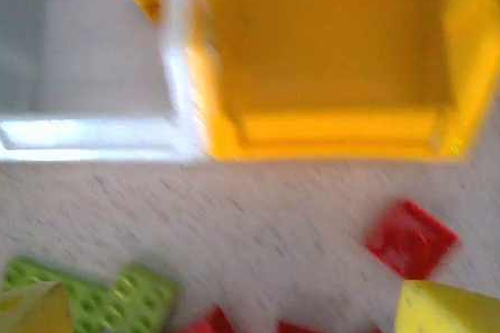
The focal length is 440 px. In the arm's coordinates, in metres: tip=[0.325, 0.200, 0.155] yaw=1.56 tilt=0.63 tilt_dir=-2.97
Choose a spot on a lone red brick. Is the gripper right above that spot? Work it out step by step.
Lone red brick: pixel (412, 239)
Spot straight below the gripper: (268, 247)
Error right in the image ≈ 0.069 m
Error up in the image ≈ 0.006 m
Image right, in the arm's axes = (cos(yaw), sin(yaw)) = (cos(1.56), sin(1.56)) = (0.011, 1.000)
Image up, in the arm's axes = (-sin(yaw), cos(yaw)) = (-1.000, 0.011)
Move = error right × image right + error up × image up = 0.069 × (0.011, 1.000) + 0.006 × (-1.000, 0.011) = (-0.005, 0.069) m
Target = tip + move = (0.325, 0.200) + (-0.005, 0.069) = (0.320, 0.269) m
Distance to move = √((-0.005)² + 0.069²) = 0.069 m
Lined up (within 0.02 m)? 0.069 ≥ 0.02, so no
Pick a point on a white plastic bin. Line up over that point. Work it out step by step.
White plastic bin: pixel (89, 47)
Spot straight below the gripper: (268, 247)
Error right in the image ≈ -0.103 m
Error up in the image ≈ 0.117 m
Image right, in the arm's axes = (cos(yaw), sin(yaw)) = (cos(1.56), sin(1.56)) = (0.011, 1.000)
Image up, in the arm's axes = (-sin(yaw), cos(yaw)) = (-1.000, 0.011)
Move = error right × image right + error up × image up = -0.103 × (0.011, 1.000) + 0.117 × (-1.000, 0.011) = (-0.118, -0.102) m
Target = tip + move = (0.325, 0.200) + (-0.118, -0.102) = (0.207, 0.098) m
Distance to move = √((-0.118)² + (-0.102)²) = 0.156 m
Lined up to begin with (within 0.02 m)? 0.156 ≥ 0.02, so no
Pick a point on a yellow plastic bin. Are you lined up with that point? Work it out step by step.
Yellow plastic bin: pixel (337, 143)
Spot straight below the gripper: (268, 247)
Error right in the image ≈ 0.035 m
Error up in the image ≈ 0.050 m
Image right, in the arm's axes = (cos(yaw), sin(yaw)) = (cos(1.56), sin(1.56)) = (0.011, 1.000)
Image up, in the arm's axes = (-sin(yaw), cos(yaw)) = (-1.000, 0.011)
Move = error right × image right + error up × image up = 0.035 × (0.011, 1.000) + 0.050 × (-1.000, 0.011) = (-0.050, 0.036) m
Target = tip + move = (0.325, 0.200) + (-0.050, 0.036) = (0.275, 0.236) m
Distance to move = √((-0.050)² + 0.036²) = 0.062 m
Lined up (within 0.02 m)? 0.062 ≥ 0.02, so no
